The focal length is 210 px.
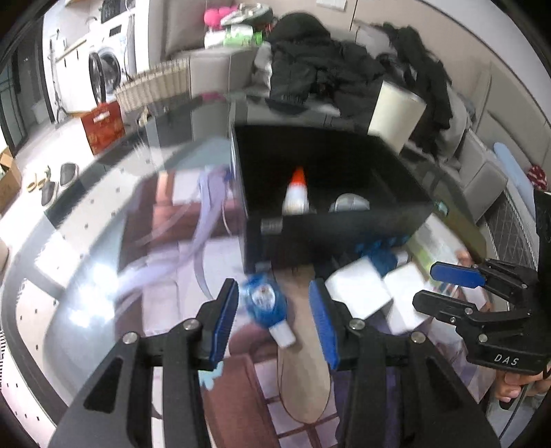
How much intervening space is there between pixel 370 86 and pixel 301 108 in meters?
0.41

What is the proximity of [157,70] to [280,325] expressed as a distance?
1355 mm

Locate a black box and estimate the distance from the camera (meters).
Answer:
[330, 220], 0.126 meters

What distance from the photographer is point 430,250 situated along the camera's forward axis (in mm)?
185

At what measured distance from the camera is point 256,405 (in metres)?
0.11

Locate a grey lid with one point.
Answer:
[347,203]

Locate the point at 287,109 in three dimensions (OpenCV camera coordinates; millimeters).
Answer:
(32, -283, 443)

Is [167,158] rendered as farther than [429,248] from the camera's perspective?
Yes

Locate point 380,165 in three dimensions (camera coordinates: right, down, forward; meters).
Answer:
(0.127, -0.076, 0.223)

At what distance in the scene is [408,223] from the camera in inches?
6.40

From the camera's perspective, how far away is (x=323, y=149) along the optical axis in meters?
0.22

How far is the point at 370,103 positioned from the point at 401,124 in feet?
1.49

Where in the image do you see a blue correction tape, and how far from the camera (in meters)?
[265,303], 0.142 meters

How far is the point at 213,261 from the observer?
174 mm

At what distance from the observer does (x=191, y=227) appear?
19.1cm

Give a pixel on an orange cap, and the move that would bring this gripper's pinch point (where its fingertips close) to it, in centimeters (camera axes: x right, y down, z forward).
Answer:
[298, 176], offset (2.7, -9.2, 9.3)

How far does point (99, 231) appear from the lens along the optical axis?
0.17 meters

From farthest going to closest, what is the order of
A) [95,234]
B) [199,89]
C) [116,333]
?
[199,89] → [95,234] → [116,333]

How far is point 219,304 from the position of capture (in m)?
0.09

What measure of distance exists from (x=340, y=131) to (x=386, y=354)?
21.0 centimetres

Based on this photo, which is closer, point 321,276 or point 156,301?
point 156,301
